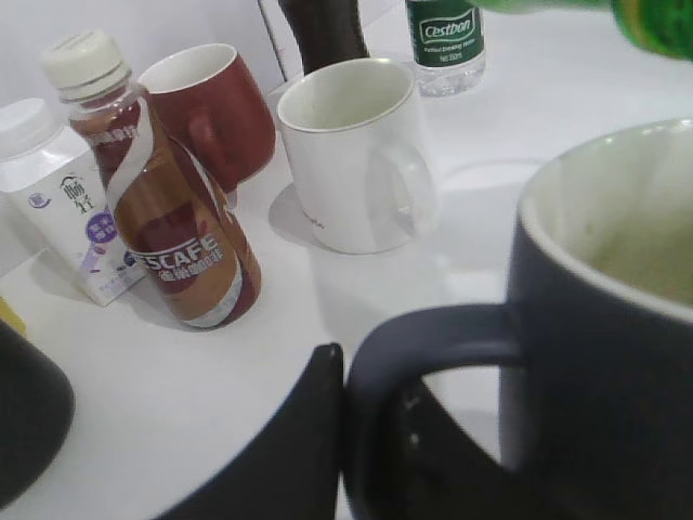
(1) Planning a pinch grasp: is the white mug at pixel (357, 152) narrower than the 50 millimetres finger gap?
Solution: No
(2) how long the white mug at pixel (357, 152) in real life
Measure in millimeters.
Solution: 118
(3) Please estimate how far the white carton at pixel (65, 206) lies from the white mug at pixel (357, 152). Measure in millimeters.
Solution: 170
(4) For this image, determine the depth of the white carton at pixel (65, 206). Measure in millimeters.
Solution: 305
